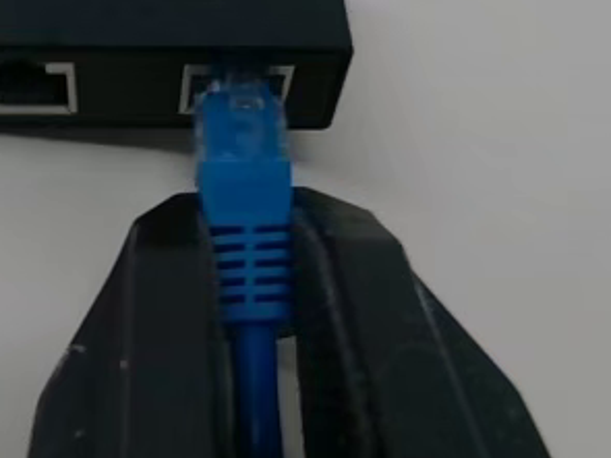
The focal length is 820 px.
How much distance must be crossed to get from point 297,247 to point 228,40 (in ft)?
0.087

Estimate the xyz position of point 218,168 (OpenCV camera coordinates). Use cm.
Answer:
(-1.0, -0.7, 9.1)

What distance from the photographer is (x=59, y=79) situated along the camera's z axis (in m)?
0.095

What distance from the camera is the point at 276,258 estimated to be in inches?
3.58

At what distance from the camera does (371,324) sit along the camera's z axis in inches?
2.76

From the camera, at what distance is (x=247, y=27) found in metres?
0.097

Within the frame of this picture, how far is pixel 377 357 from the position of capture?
0.222 ft

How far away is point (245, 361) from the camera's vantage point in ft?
0.293

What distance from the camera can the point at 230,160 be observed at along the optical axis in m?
0.091

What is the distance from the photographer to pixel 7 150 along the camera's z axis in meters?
0.110

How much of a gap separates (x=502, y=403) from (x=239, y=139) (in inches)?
1.60

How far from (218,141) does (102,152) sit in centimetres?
3.0

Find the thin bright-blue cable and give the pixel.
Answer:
[243,191]

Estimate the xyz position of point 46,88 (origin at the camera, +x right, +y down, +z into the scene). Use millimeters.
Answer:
(-32, -17, 96)
